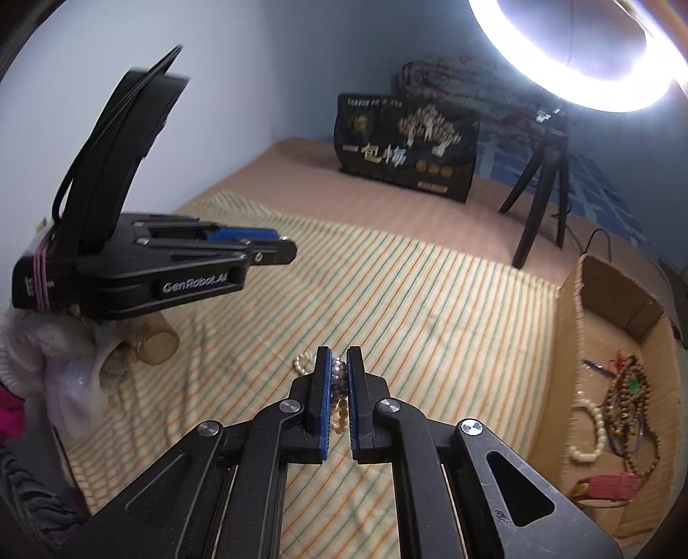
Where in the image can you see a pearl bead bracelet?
(340, 387)

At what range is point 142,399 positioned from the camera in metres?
0.183

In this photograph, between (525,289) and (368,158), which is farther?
(368,158)

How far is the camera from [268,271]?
0.281 m

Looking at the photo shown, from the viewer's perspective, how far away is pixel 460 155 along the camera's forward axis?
317 mm

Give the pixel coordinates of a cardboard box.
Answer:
(568,336)

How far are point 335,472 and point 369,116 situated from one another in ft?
1.479

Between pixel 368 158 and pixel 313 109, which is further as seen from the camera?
pixel 313 109

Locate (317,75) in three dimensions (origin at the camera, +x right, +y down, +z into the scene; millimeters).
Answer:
(-57, -570, 550)

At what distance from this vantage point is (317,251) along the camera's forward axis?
11.70 inches

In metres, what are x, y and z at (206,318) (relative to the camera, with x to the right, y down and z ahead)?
(-0.133, 0.033, 0.243)

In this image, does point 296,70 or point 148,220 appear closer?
point 148,220

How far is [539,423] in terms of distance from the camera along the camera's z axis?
0.141 metres

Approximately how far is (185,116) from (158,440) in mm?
499

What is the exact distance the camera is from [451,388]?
17.9cm

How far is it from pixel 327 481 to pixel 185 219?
206mm

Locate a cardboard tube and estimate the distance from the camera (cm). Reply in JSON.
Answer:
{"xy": [161, 344], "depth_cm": 12.1}

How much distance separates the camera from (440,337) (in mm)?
213

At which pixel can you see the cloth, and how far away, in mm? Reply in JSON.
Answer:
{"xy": [387, 308], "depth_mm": 239}

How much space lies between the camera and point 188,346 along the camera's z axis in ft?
0.730

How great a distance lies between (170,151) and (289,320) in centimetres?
39.8
